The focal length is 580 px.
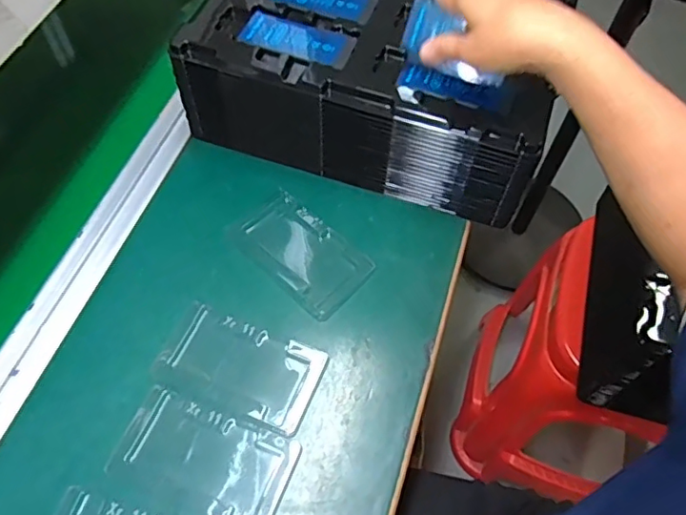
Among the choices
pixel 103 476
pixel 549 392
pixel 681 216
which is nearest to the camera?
pixel 681 216

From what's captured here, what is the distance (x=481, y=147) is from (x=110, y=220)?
0.350 m

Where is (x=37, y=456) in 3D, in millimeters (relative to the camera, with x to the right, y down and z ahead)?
(-229, 150, 441)

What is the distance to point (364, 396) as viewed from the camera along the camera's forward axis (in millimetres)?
470

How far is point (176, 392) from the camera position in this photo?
1.509ft

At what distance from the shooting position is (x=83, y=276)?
0.528 meters

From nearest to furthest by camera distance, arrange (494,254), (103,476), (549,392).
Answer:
(103,476)
(549,392)
(494,254)

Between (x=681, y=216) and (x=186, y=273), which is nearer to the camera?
(x=681, y=216)

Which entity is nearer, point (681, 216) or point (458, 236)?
point (681, 216)

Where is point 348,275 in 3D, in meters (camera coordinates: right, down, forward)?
(0.005, 0.016, 0.523)

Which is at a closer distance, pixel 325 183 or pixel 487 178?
pixel 487 178

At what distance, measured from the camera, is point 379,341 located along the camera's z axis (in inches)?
19.42

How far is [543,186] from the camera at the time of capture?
129.2 cm

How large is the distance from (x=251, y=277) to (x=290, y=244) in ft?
0.155

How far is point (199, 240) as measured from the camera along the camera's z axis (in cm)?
54.0

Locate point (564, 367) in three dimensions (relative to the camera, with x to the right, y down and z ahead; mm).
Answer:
(306, 152, 777)

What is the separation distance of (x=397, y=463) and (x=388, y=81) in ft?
1.036

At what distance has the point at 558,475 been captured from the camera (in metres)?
0.991

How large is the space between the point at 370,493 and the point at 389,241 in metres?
0.226

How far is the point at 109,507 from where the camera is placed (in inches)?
16.31

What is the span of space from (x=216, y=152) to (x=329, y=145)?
0.125 metres

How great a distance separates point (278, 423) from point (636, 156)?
328mm

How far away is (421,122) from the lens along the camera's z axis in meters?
0.485
